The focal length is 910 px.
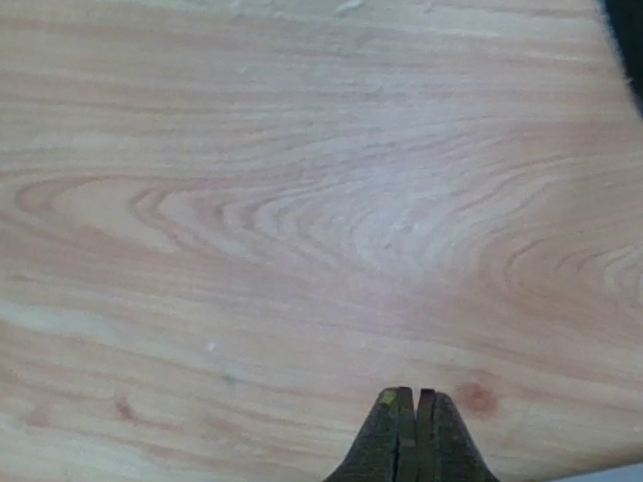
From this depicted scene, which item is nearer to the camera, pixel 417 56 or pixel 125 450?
pixel 417 56

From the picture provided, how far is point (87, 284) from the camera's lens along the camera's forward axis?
33.5cm

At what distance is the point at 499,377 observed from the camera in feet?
1.00

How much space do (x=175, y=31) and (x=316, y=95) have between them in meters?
0.05

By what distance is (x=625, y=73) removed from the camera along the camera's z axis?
26.2 cm

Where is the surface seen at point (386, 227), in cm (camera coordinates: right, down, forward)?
(2.2, -0.4, 29.9)

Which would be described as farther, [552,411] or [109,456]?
[109,456]

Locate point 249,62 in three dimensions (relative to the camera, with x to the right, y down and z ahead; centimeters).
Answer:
(-2.2, -5.6, 29.6)

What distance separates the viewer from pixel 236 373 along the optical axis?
1.083 feet

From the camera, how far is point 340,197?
30.1 cm

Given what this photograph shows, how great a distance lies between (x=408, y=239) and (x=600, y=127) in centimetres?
7.1

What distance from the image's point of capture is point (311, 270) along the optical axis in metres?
0.31

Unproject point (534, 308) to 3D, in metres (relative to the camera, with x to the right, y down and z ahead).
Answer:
(0.071, 0.022, 0.293)

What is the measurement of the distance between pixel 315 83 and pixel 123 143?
70mm

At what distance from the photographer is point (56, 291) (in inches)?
13.37

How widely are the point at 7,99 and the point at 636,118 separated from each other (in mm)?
208

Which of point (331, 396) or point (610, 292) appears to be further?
point (331, 396)

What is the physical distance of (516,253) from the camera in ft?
0.95

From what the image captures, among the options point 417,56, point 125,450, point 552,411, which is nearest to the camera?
point 417,56

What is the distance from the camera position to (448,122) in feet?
0.93

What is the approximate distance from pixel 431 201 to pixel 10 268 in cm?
15.7

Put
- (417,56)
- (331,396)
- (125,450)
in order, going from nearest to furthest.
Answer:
(417,56), (331,396), (125,450)

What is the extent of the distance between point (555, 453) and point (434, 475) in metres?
0.22
